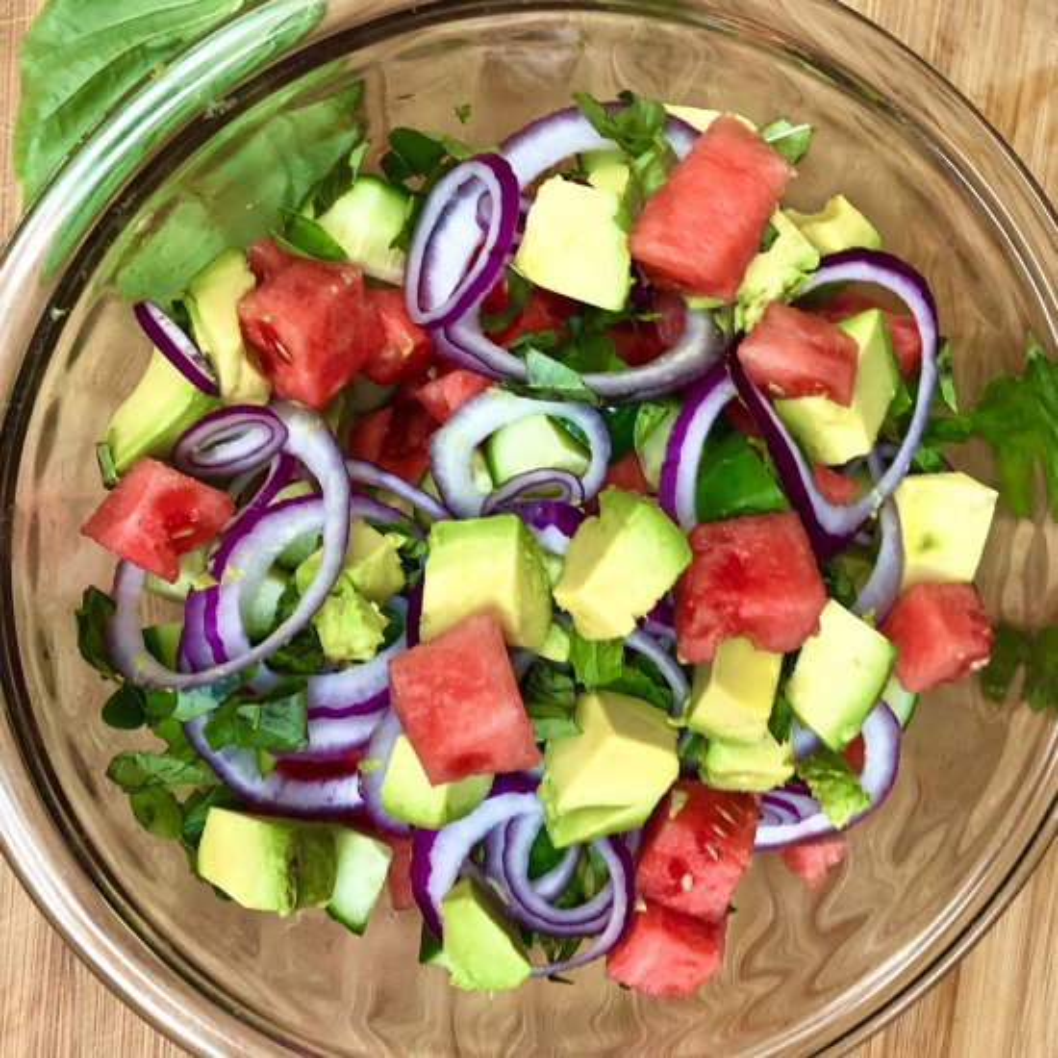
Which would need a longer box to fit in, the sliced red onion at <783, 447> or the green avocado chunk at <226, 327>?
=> sliced red onion
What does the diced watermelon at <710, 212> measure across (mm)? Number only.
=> 22
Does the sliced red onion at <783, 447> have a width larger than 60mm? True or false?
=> false
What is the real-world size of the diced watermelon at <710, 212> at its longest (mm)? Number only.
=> 35
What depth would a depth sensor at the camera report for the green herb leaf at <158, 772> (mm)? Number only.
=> 444
